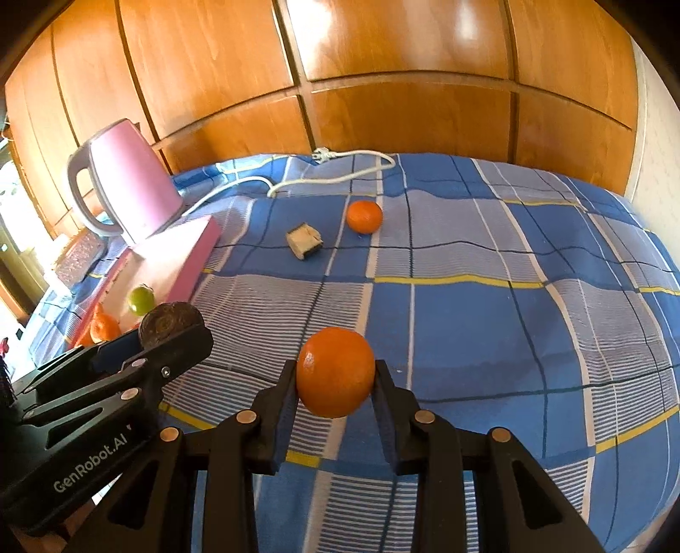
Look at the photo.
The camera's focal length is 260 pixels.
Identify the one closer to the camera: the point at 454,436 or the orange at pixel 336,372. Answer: the point at 454,436
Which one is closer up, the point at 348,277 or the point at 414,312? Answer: the point at 414,312
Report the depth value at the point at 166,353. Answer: 101 millimeters
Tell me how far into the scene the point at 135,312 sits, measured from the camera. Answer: 228 millimeters
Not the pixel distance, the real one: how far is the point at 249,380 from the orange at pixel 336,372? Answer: 105 millimeters
